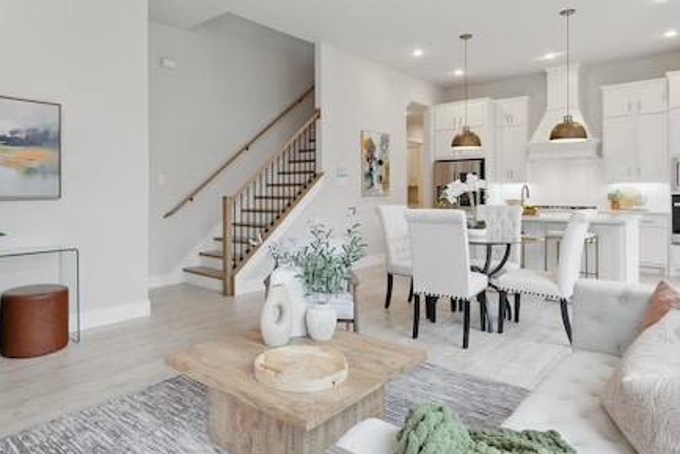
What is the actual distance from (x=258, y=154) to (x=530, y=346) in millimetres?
4767

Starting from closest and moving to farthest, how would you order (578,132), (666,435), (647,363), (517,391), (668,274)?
(666,435) → (647,363) → (517,391) → (578,132) → (668,274)

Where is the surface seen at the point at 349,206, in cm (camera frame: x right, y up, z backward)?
(11, 33, -709)

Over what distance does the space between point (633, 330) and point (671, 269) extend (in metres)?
5.73

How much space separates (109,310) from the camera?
4051mm

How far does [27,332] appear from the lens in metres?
3.20

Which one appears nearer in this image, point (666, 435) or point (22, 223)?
point (666, 435)

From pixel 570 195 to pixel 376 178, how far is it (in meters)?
3.26

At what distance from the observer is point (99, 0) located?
12.3ft

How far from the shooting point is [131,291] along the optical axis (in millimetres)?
4225

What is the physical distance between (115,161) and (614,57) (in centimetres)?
737

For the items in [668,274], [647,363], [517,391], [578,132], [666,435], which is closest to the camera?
[666,435]

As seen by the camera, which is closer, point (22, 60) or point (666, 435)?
point (666, 435)

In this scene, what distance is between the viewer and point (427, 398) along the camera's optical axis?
283cm

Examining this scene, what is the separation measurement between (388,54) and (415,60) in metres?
0.61

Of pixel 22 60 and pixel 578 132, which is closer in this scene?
pixel 22 60

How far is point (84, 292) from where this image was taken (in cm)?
387

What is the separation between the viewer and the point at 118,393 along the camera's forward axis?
2743 mm

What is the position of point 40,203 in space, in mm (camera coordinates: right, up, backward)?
(-2434, 190, -3536)

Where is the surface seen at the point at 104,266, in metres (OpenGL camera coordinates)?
(-2.12, -0.35, -4.01)

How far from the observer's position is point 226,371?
2.01m

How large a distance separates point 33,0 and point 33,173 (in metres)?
1.39

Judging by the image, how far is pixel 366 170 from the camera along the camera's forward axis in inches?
290
